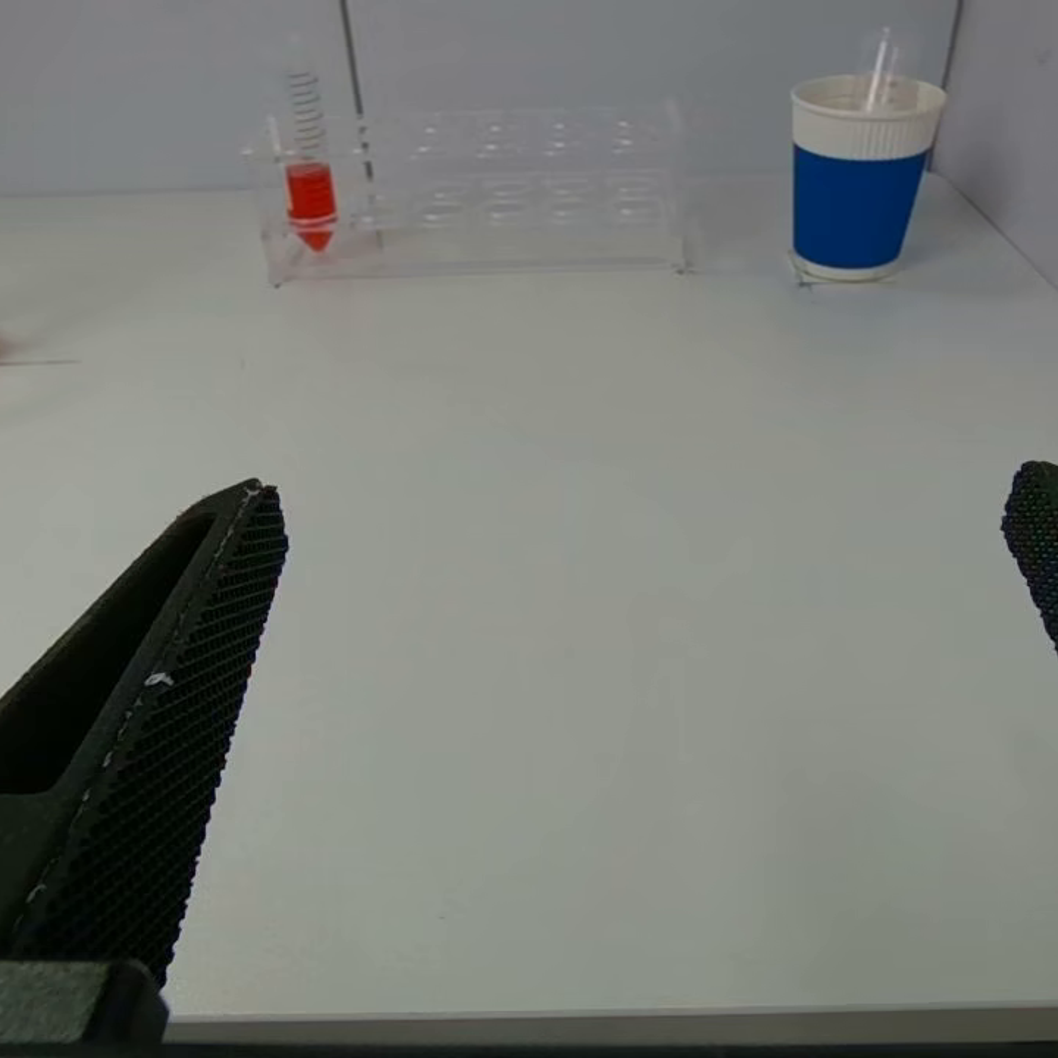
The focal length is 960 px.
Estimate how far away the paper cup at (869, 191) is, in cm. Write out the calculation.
True size ≈ 11.0 cm
Opposite edges: (869, 75), (869, 279)
Apparent size = 279 − 75 = 204 px
Depth = focal length × true size ÷ apparent size = 960 × 11.0 ÷ 204 = 51.8 cm
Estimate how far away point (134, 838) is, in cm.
8.2
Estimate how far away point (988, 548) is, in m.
0.34
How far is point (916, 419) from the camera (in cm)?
40.8
